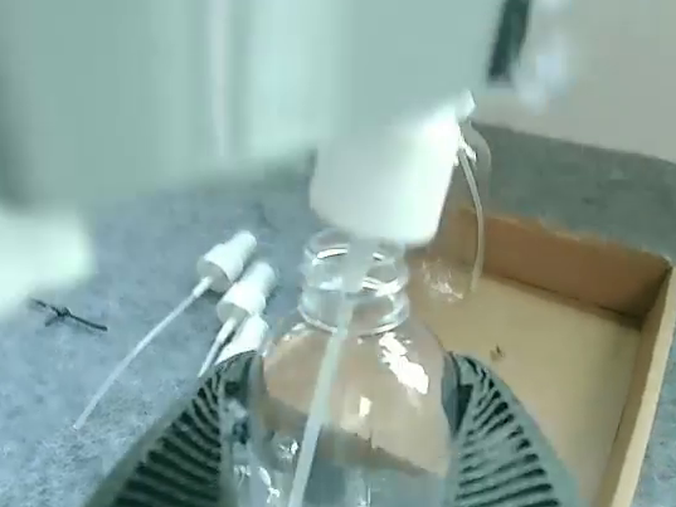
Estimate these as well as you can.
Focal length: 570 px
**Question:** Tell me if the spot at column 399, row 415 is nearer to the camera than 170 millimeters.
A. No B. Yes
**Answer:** B

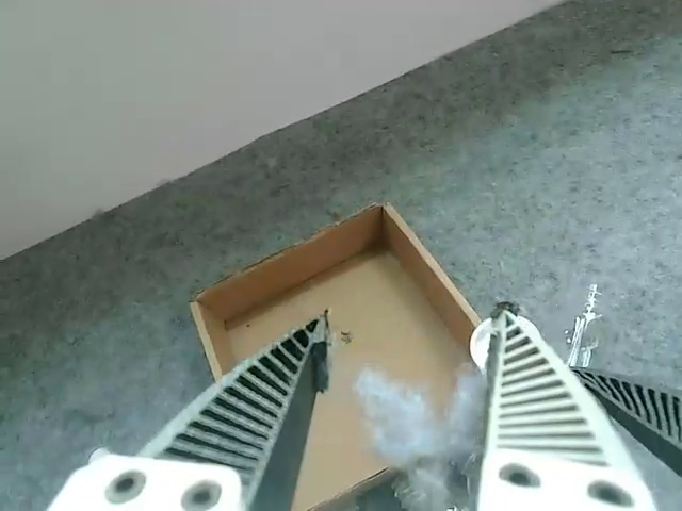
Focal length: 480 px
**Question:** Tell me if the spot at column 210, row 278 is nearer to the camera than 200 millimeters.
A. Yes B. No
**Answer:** B

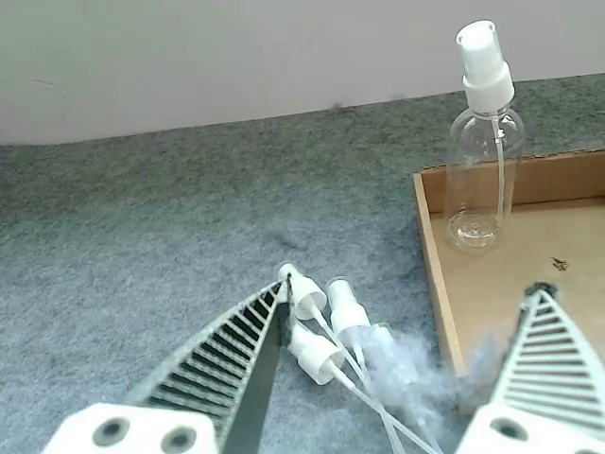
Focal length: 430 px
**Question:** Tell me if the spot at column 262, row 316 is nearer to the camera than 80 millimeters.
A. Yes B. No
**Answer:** B

